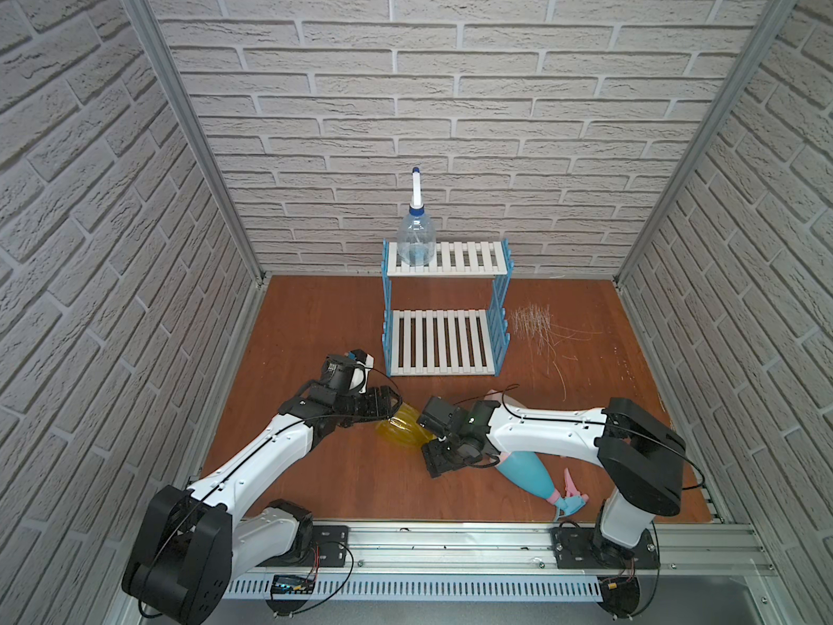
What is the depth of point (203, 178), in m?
0.967
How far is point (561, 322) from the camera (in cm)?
112.1
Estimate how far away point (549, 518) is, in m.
0.792
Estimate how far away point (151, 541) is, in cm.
41.2
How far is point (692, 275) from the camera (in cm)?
94.8
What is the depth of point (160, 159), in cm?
80.2
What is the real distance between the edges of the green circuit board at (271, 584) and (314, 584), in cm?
8.6
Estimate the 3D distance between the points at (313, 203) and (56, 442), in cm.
74.1
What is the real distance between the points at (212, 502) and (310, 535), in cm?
32.3
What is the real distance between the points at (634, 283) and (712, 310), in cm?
34.7
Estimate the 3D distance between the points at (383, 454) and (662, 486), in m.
0.572
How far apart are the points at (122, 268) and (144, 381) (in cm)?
22.6
